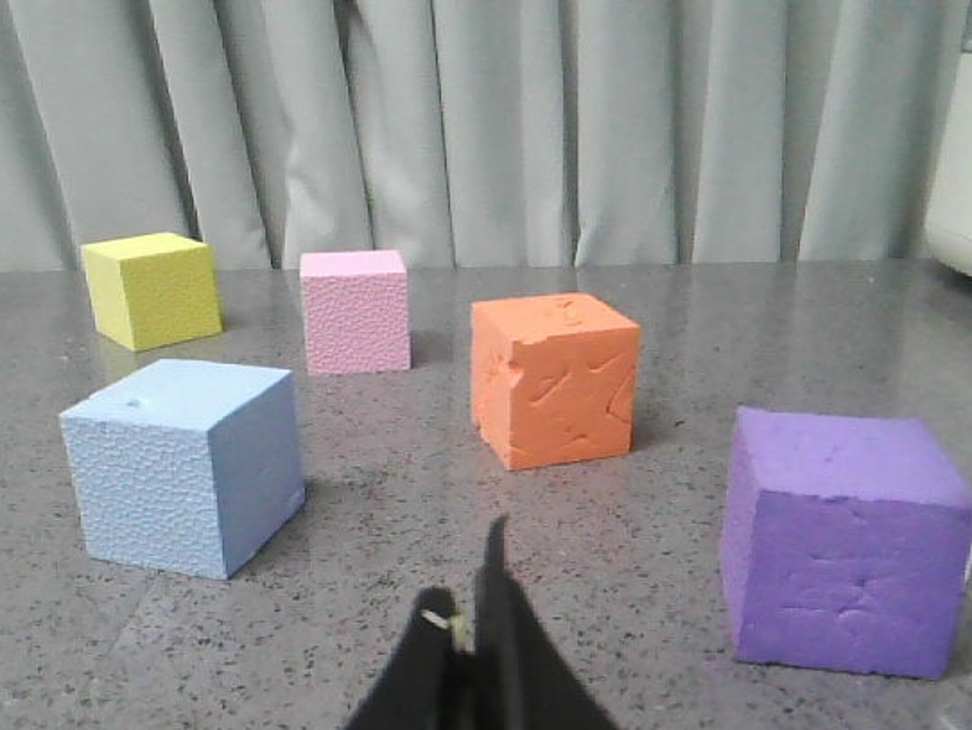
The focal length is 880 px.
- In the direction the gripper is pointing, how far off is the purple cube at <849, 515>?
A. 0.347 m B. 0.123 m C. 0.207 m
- B
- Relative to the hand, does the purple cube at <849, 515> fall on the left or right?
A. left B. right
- B
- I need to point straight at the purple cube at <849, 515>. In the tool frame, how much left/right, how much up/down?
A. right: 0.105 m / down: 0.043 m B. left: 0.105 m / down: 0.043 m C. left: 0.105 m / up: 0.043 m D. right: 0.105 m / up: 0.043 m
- A
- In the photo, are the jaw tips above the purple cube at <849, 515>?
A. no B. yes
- A
